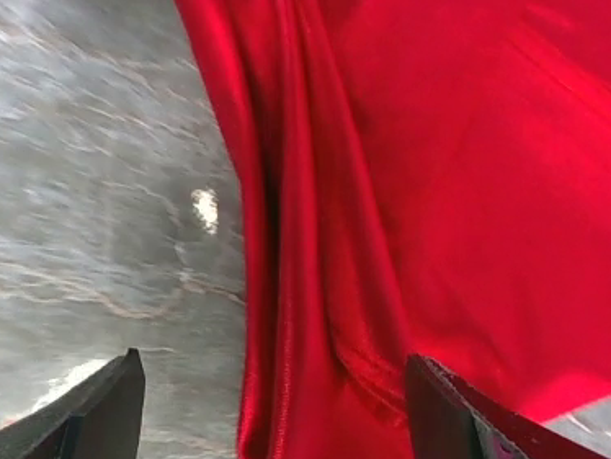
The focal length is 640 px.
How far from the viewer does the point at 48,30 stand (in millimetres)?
155

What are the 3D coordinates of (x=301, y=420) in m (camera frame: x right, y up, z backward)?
(-0.001, -0.049, -0.162)

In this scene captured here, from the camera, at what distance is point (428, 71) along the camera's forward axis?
0.176 meters

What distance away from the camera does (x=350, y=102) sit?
0.170m

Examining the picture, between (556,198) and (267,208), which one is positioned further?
(556,198)

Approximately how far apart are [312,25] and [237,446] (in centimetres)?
11.4

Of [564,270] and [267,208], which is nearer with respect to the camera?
[267,208]

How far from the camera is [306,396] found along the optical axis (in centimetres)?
16.3

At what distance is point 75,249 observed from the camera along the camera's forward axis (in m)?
0.166

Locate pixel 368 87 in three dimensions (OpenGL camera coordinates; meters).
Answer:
(0.016, 0.037, -0.171)

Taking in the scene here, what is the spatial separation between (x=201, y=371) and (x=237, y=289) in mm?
26

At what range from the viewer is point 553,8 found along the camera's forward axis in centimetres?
18.6

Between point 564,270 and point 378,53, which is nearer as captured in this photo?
point 378,53

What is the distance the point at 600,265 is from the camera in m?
0.203

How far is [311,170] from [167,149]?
0.125 ft

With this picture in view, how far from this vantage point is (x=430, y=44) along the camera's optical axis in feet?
0.572

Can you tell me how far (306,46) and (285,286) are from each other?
0.060 m

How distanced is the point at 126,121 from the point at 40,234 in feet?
0.120

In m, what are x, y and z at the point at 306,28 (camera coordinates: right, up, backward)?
(0.000, 0.049, -0.162)

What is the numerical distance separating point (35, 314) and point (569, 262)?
0.517 ft

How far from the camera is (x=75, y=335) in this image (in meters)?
0.170
